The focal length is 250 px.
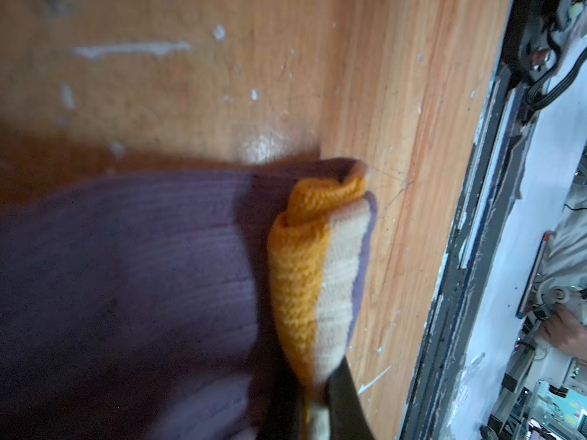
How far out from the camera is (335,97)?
0.082 metres

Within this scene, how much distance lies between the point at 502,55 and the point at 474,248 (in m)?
0.140

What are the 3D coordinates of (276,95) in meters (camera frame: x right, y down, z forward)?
(-0.005, -0.034, 0.071)

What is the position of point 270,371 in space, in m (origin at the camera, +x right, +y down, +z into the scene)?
(-0.007, 0.047, 0.084)

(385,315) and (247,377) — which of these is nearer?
(247,377)

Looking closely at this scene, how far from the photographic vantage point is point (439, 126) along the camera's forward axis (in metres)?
0.123

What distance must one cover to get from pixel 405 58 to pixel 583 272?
35.32 inches

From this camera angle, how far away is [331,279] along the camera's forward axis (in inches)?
2.60

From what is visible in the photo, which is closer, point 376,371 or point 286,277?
point 286,277

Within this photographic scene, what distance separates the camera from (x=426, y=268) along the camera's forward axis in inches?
6.16

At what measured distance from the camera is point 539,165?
0.858 feet

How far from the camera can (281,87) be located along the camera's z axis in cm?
7.1

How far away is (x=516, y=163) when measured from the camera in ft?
0.693

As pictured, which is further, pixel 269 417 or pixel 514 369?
pixel 514 369

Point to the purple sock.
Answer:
(124, 267)

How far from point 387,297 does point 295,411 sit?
0.090 metres

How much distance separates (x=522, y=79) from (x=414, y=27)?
0.145 meters

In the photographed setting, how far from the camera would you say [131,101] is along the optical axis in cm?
5.4
